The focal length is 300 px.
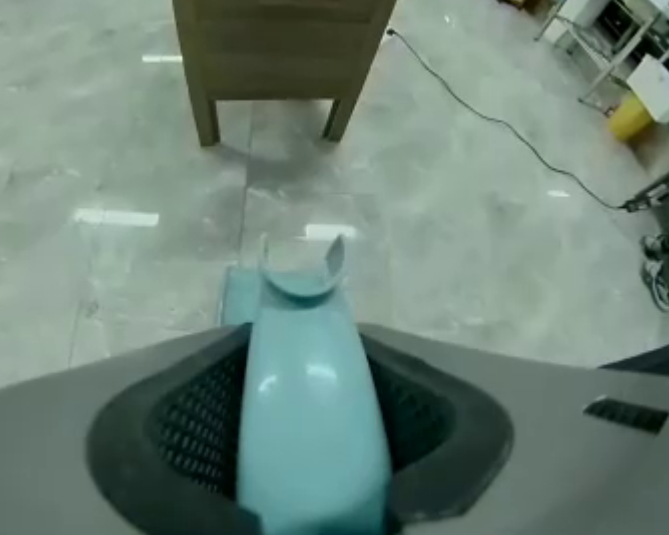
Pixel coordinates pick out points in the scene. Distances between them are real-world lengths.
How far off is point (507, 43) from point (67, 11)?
2.596 metres

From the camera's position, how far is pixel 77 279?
0.633 m

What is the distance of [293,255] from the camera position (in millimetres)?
801

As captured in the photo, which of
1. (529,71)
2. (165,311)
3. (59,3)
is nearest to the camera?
(165,311)

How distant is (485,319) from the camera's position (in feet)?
2.932

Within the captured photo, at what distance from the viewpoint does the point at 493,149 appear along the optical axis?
1.103 m

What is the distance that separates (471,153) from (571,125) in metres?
0.887

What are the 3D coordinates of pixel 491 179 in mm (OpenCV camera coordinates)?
(594, -299, 1052)

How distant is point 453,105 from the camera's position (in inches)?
44.28

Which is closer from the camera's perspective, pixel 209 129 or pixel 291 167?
pixel 209 129

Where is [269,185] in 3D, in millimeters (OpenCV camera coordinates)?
(-186, -232, 832)

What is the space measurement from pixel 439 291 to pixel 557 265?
53.5 centimetres

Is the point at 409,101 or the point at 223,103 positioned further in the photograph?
the point at 409,101

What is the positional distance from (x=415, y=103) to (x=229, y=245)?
900 millimetres

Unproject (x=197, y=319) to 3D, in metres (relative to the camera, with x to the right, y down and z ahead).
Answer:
(-0.324, 0.138, 0.702)

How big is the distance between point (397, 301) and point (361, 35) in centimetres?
67.6

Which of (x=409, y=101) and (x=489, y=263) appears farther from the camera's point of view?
(x=409, y=101)

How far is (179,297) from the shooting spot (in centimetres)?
70.1

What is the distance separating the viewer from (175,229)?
0.733m

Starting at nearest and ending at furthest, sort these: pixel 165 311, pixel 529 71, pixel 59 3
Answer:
pixel 165 311 < pixel 59 3 < pixel 529 71

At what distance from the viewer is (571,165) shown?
1226 mm

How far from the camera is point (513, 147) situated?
114.3 cm

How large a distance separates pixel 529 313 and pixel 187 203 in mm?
1096
